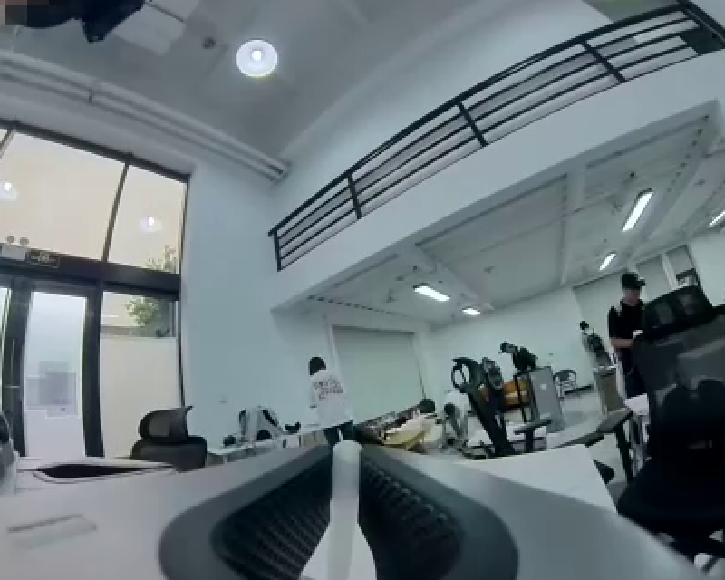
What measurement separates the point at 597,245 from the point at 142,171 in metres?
7.125

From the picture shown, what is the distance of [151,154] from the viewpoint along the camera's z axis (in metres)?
3.095

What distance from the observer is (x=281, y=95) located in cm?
367.9

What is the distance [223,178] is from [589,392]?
7.674 m

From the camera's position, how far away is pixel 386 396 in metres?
5.169

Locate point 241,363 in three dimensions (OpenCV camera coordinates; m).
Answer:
(-1.454, 0.876, 3.048)

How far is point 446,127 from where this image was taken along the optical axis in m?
2.642

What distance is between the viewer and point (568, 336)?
4806mm

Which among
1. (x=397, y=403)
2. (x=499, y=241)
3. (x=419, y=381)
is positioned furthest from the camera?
(x=419, y=381)

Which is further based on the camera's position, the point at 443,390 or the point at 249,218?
the point at 443,390

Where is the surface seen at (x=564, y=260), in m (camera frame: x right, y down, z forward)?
(3.485, -0.566, 4.195)

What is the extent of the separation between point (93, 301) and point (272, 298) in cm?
219.1

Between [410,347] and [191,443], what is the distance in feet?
19.309

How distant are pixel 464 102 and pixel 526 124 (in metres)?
0.745

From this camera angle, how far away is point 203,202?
3397 mm

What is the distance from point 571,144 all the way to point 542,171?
1.102ft

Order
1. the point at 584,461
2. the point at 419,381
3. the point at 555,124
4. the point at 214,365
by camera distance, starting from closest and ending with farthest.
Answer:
the point at 584,461, the point at 555,124, the point at 214,365, the point at 419,381

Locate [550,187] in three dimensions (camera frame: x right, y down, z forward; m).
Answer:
(1.923, -1.074, 2.479)

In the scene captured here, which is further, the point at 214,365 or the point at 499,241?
the point at 499,241

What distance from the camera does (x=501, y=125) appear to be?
230.0 cm

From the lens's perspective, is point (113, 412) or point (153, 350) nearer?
point (113, 412)

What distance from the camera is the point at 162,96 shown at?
3024mm

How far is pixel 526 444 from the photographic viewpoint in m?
1.405
